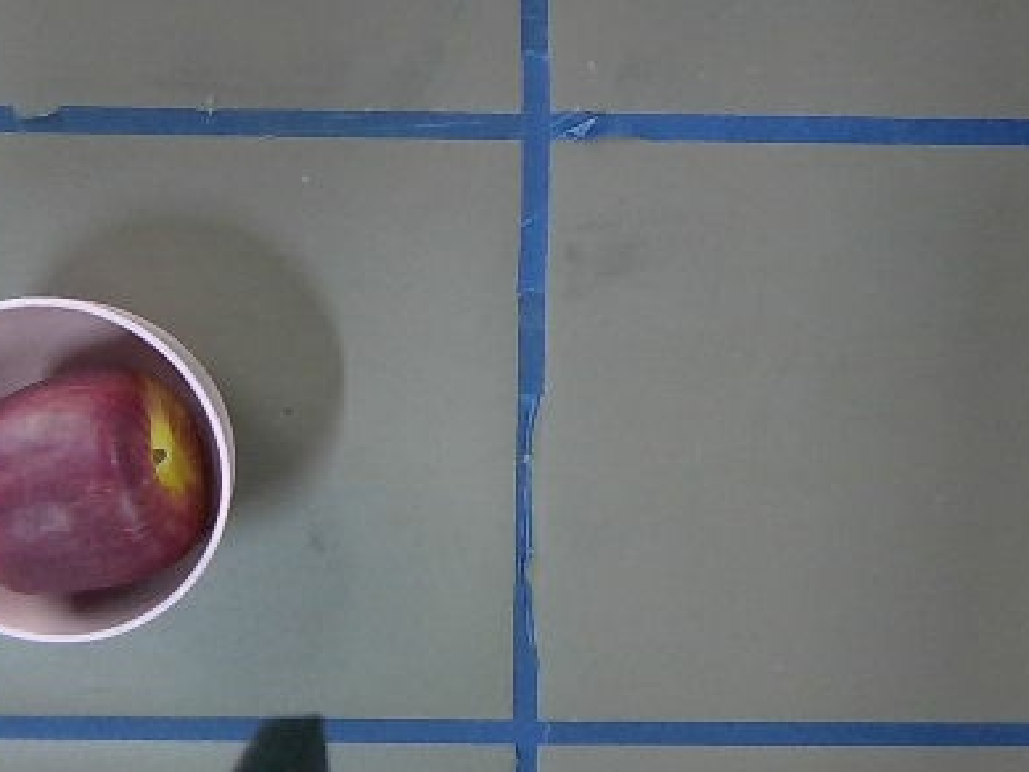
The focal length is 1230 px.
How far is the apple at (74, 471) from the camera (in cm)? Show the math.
Physical size ≈ 7.4 cm
Edges: (38, 385), (126, 591)
Size in the image = √((126 - 38)² + (591 - 385)²) = 224 px
Distance from the camera = focal length · physical size / size in the image = 1230 · 7.4 / 224 = 40.6 cm
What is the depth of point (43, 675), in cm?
47.7
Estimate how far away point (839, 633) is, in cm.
47.8
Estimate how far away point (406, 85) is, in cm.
44.2
